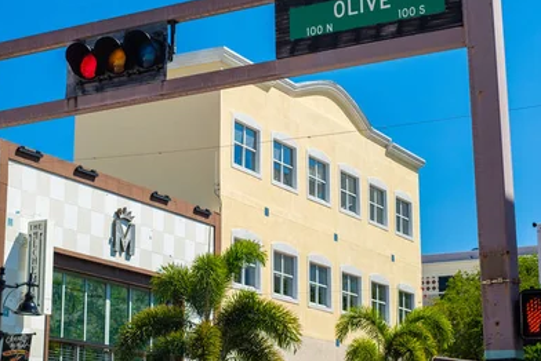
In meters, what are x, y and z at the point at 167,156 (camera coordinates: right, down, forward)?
(-3.07, -0.72, 35.16)

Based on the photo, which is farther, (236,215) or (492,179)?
(236,215)

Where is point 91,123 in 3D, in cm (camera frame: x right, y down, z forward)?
(-563, -180, 3698)

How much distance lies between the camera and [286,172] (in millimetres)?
37797

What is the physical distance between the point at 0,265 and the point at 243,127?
447 inches

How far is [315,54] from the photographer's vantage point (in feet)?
38.3

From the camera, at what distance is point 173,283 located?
2783 cm

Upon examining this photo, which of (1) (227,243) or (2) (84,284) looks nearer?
(2) (84,284)

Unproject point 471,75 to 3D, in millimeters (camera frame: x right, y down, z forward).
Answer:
(1793, -944, 10581)

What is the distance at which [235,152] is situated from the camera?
35037 millimetres

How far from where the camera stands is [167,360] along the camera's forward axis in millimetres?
26997

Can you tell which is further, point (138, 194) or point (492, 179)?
point (138, 194)

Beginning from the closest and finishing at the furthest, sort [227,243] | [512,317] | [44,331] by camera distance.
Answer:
1. [512,317]
2. [44,331]
3. [227,243]

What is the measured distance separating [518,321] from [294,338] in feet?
58.0

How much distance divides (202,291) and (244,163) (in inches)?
337

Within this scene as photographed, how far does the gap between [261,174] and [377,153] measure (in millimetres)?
8999

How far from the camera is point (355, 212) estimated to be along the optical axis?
42.3 m

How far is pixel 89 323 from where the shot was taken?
29.2 m

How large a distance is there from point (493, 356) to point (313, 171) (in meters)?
29.9

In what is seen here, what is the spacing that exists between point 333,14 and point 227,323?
1676 centimetres

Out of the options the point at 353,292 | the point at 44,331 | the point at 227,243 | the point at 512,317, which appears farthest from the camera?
the point at 353,292

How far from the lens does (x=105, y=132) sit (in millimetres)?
36505

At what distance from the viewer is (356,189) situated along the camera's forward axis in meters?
42.4
